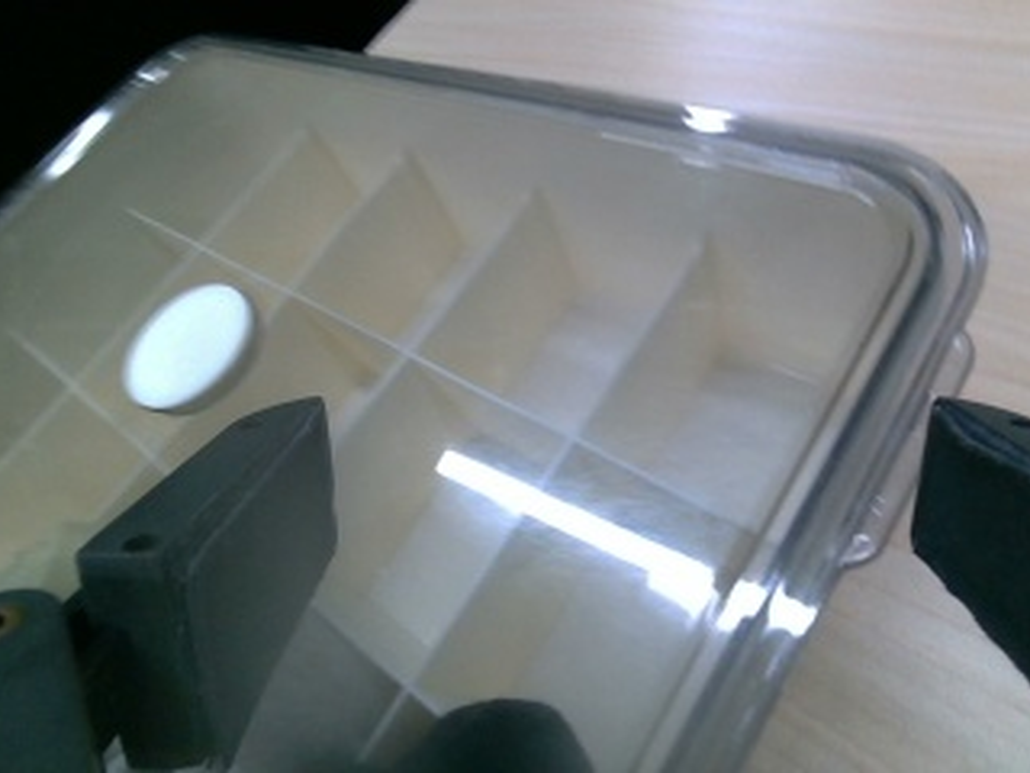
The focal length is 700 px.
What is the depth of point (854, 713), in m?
0.158
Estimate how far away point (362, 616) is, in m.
0.206
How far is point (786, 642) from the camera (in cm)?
10.0
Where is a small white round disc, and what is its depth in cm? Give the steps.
Position in the image: (188, 346)
Endpoints: (130, 399), (248, 304)
Span in pixels = sqrt((248 - 130)^2 + (399 - 304)^2) = 151 px
True span ≈ 3.5 cm
Depth = focal length * true span / span in pixels = 700 * 3.5 / 151 = 16.2 cm
